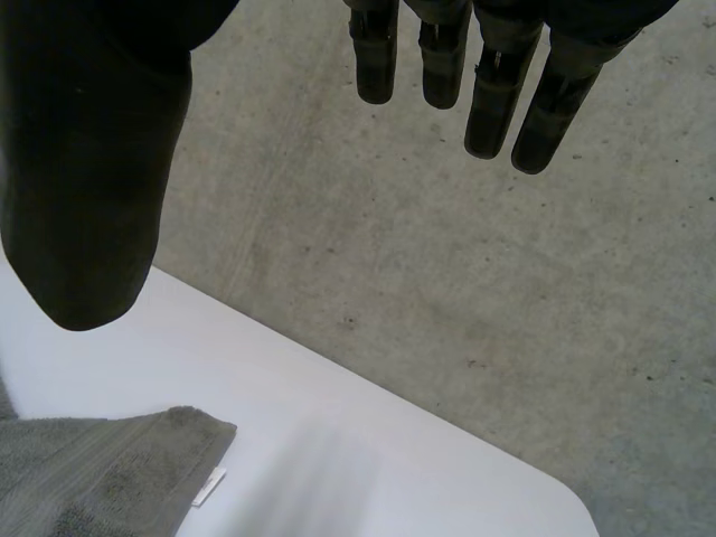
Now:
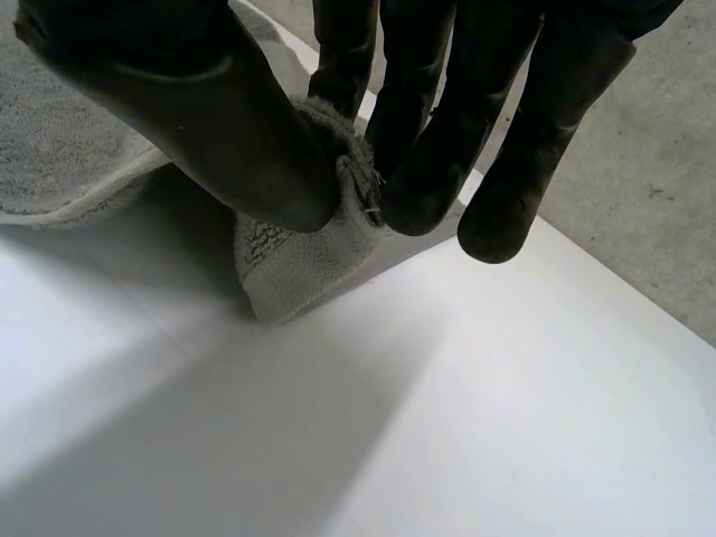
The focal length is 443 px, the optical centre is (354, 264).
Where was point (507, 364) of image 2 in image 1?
out of view
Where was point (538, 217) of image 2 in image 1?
[393, 396]
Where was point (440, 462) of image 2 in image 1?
out of view
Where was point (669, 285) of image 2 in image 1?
[502, 431]
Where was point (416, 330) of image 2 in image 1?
out of view
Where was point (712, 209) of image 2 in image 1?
[511, 370]
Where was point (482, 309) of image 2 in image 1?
out of view
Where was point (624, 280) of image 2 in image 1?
[470, 432]
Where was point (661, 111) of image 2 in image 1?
[458, 305]
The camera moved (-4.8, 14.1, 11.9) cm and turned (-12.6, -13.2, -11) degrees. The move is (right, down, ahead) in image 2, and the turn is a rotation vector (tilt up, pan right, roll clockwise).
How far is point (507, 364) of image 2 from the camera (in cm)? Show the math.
In image 1: out of view, so can't triangulate
Depth by eye ~ 26.9 cm
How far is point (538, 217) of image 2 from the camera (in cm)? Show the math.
In image 1: (393, 396)
Lens distortion: small
With the camera's turn undone = (393, 396) rotated by (12.6, 13.2, 11) degrees = (478, 313)
Parallax in y = 313 - 217 = 96 px
Pixels from centre = 313 - 264 = 49 px
Depth = (focal length * move down - pixels from centre * move ahead) / parallax = (443 * 14.1 - 49 * 11.9) / 96 = (6246.3 - 583.1) / 96 = 5663.2 / 96 = 59.0 cm
